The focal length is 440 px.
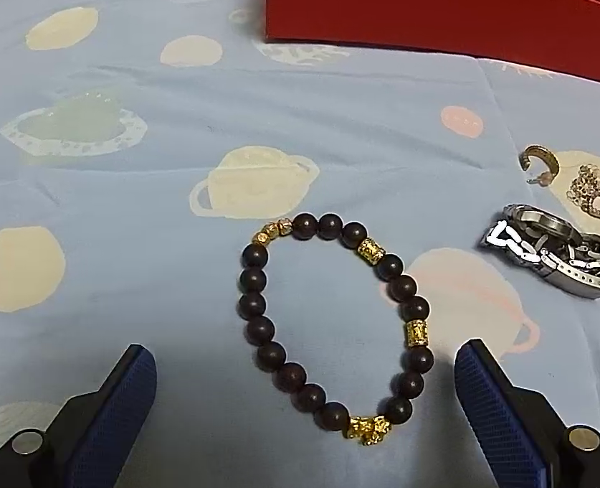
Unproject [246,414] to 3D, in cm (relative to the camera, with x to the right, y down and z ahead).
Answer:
(-1.4, 4.6, 11.3)

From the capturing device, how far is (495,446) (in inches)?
3.38

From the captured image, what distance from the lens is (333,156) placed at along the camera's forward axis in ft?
0.525

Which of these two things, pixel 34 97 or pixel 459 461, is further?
pixel 34 97

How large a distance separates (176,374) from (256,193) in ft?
0.214

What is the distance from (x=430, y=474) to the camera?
4.16 inches

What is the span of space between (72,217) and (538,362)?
16.2 centimetres

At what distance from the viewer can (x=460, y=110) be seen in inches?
7.03

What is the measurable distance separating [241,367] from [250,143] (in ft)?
0.270

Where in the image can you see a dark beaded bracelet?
[330,326]

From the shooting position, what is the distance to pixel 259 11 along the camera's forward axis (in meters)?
0.210

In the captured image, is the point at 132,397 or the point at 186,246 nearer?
the point at 132,397

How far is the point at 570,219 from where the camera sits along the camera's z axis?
0.498 ft

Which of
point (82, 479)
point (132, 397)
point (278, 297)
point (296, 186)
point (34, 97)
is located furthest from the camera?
point (34, 97)

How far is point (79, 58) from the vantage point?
7.33 inches

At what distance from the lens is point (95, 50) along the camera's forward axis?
190 mm

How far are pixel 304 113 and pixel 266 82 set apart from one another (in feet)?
0.081

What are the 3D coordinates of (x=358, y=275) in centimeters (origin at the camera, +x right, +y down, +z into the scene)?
(1.8, 1.0, 13.6)
